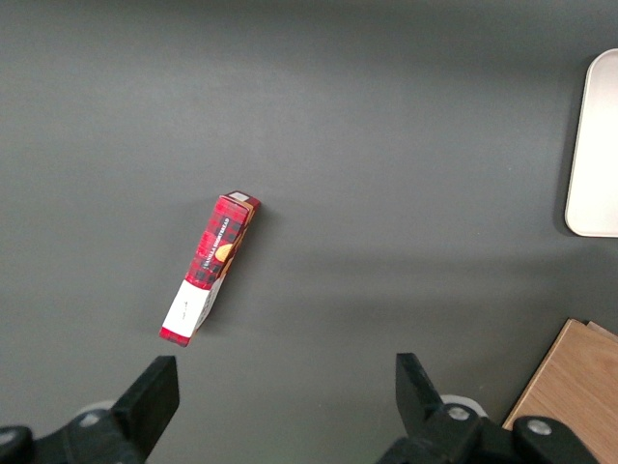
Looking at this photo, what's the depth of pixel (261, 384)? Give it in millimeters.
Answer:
In this image, the depth of pixel (261, 384) is roughly 606 millimeters.
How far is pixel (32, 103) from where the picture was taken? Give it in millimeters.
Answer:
The camera sees pixel (32, 103) at a depth of 523 millimeters.
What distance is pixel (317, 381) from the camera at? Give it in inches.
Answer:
The z-distance from the camera to pixel (317, 381) is 23.9 inches.
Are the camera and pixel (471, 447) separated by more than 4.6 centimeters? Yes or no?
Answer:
Yes
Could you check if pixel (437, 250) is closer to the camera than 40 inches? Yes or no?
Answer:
Yes
